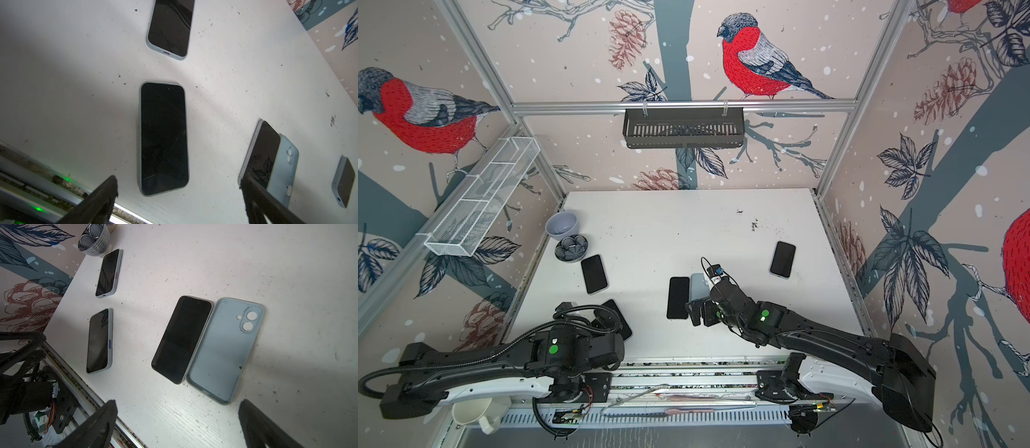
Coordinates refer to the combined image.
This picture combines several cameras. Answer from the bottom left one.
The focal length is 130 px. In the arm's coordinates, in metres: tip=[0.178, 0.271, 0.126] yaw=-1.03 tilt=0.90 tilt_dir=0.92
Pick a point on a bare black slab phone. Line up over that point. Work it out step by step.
Bare black slab phone: pixel (181, 338)
Spot straight below the gripper: (207, 394)
Offset right in the picture ≈ -0.040 m
Offset up in the picture ≈ 0.086 m
Picture right, in the arm's axes = (cos(yaw), sin(yaw)) = (cos(-1.03), sin(-1.03)) = (0.515, -0.857)
Picture up, in the arm's axes = (-sin(yaw), cos(yaw)) = (0.857, 0.515)
Move = offset right * picture right + offset up * picture up = -0.040 * (0.515, -0.857) + 0.086 * (0.857, 0.515) = (0.053, 0.079) m
New position = tip + move = (0.178, 0.271) + (0.053, 0.079) = (0.231, 0.350) m
Distance to move = sqrt(0.053^2 + 0.079^2) = 0.095 m
Lined up already (within 0.02 m)? 0.095 >= 0.02, so no
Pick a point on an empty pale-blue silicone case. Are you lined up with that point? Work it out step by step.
Empty pale-blue silicone case: pixel (223, 350)
Spot straight below the gripper: (207, 394)
Offset right in the picture ≈ 0.028 m
Offset up in the picture ≈ 0.061 m
Picture right, in the arm's axes = (cos(yaw), sin(yaw)) = (cos(-1.03), sin(-1.03)) = (0.515, -0.857)
Picture up, in the arm's axes = (-sin(yaw), cos(yaw)) = (0.857, 0.515)
Move = offset right * picture right + offset up * picture up = 0.028 * (0.515, -0.857) + 0.061 * (0.857, 0.515) = (0.067, 0.007) m
New position = tip + move = (0.178, 0.271) + (0.067, 0.007) = (0.245, 0.278) m
Distance to move = sqrt(0.067^2 + 0.007^2) = 0.067 m
Lined up (within 0.02 m)? 0.067 >= 0.02, so no
